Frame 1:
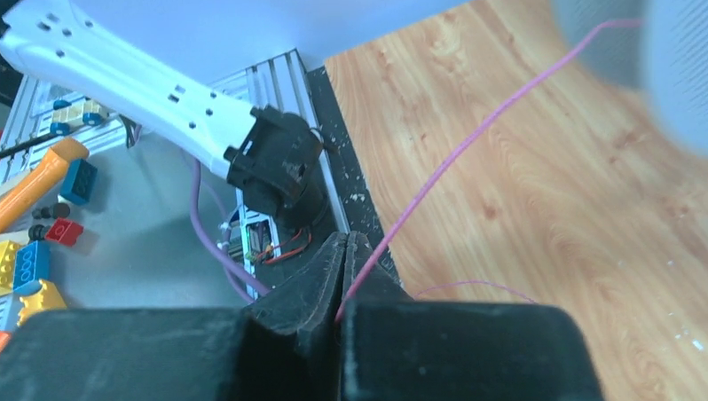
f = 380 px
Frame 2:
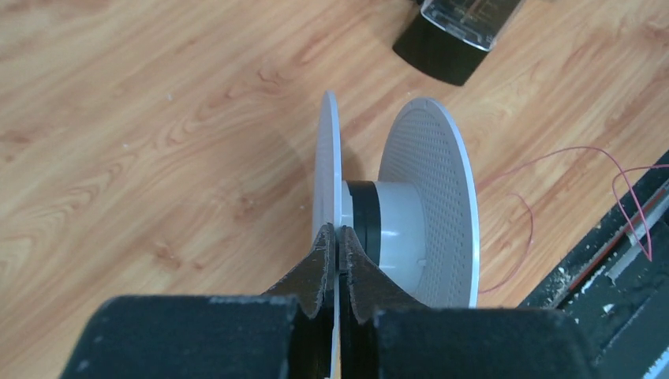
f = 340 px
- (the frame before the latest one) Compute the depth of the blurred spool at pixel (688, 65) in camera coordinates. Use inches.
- 4.8 inches.
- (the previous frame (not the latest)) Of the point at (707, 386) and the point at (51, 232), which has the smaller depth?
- The point at (707, 386).
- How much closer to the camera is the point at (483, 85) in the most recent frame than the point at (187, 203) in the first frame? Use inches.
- 5.0 inches.
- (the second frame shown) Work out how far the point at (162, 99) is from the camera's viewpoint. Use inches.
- 13.4 inches.
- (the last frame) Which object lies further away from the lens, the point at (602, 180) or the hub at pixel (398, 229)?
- The point at (602, 180).
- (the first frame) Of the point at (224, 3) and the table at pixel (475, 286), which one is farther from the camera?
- The point at (224, 3).
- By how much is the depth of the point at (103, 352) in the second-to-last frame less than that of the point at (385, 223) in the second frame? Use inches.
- 6.5 inches.
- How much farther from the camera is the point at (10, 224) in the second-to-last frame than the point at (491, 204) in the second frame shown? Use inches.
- 7.6 inches.
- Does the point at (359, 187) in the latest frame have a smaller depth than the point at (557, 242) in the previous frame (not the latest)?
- Yes.
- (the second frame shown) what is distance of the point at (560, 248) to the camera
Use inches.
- 15.2 inches.
